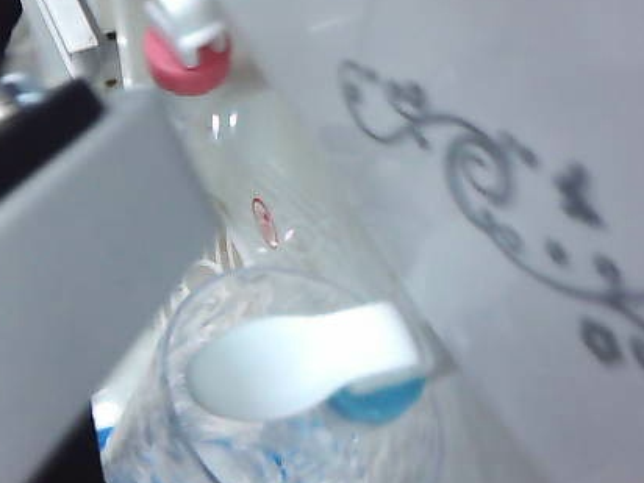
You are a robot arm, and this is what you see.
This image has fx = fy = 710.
the spot at (424, 180) to the spot at (444, 330) dist (centimetres): 3.0
the spot at (611, 461) to the spot at (391, 210) dist (centimetres): 5.2
the spot at (53, 252) to the spot at (375, 441) dist (centimetres): 12.1
depth separation the spot at (424, 180) to the spot at (375, 441) (centimetres): 6.1
